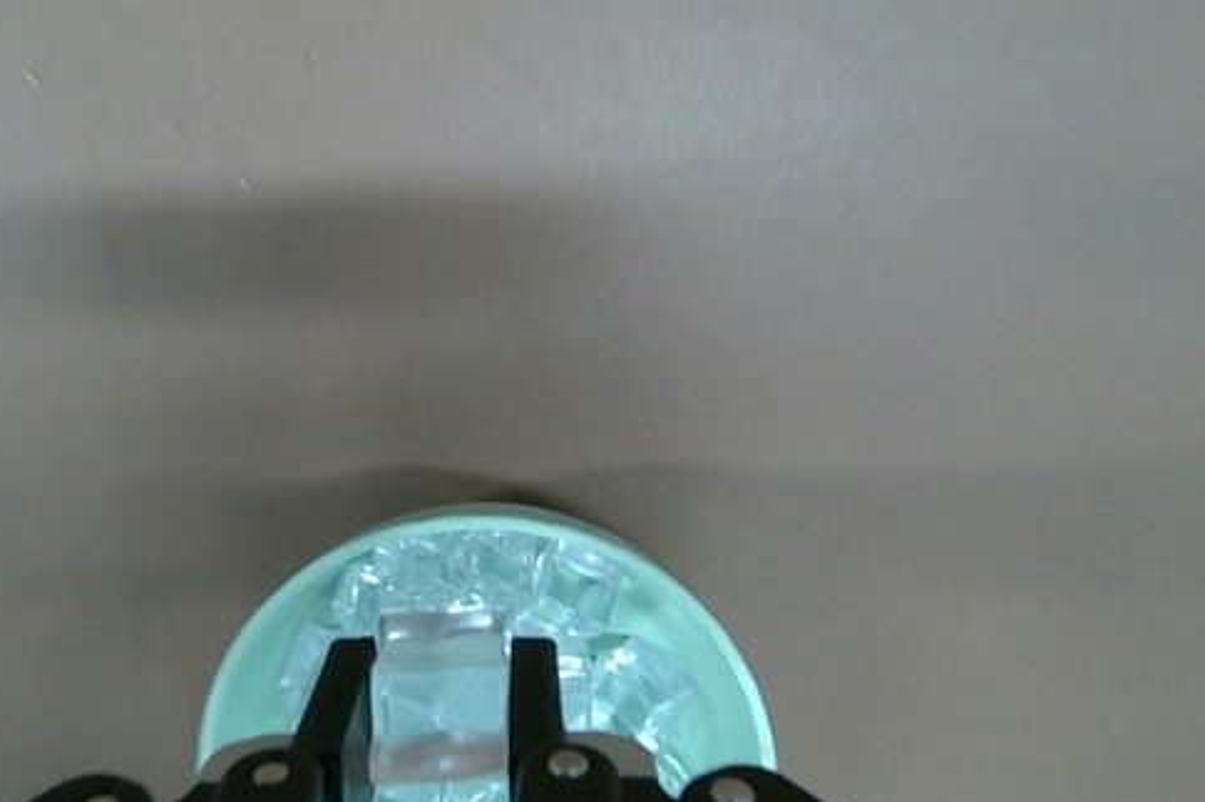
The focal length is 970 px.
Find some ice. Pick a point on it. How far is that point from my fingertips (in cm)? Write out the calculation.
Where the fingertips would meet: pixel (441, 691), depth ≈ 16.4 cm
Ice: pixel (639, 686), depth ≈ 25.1 cm
Ahead = object depth − fingertip depth = 25.1 − 16.4 = 8.7 cm
Right of the fingertips ≈ 4.6 cm
Down from the fingertips ≈ 3.1 cm
Straight-line distance = √(ahead² + right² + down²) = √(8.7² + 4.6² + 3.1²) = 10.3 cm
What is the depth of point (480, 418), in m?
0.262
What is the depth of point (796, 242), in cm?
25.1
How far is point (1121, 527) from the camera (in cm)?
26.1
